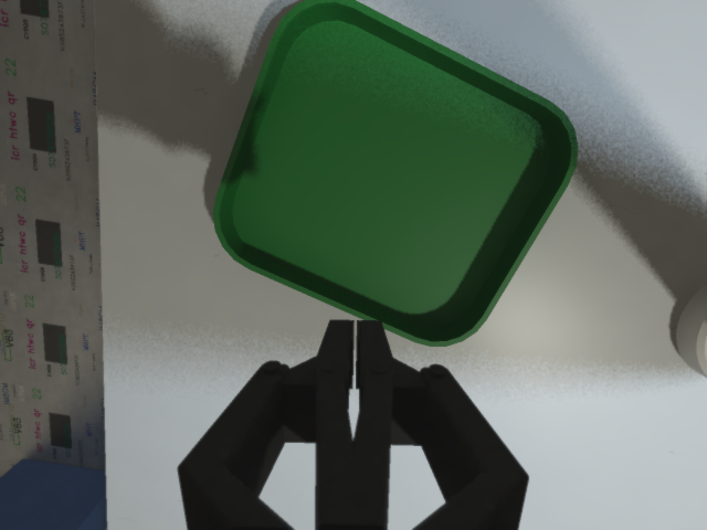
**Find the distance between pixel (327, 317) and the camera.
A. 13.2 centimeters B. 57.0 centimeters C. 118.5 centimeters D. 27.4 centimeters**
D.

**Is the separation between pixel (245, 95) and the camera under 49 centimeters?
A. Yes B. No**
A.

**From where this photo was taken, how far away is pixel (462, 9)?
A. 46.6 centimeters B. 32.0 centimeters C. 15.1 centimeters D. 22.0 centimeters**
D.

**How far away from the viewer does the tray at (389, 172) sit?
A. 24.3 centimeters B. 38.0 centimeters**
A.

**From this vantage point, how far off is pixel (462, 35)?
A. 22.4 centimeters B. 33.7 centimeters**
A.

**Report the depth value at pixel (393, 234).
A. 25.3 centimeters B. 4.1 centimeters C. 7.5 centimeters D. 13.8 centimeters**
A.

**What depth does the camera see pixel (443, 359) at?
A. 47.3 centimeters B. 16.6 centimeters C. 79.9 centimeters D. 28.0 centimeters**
D.

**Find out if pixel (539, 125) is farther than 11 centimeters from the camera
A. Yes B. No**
A.

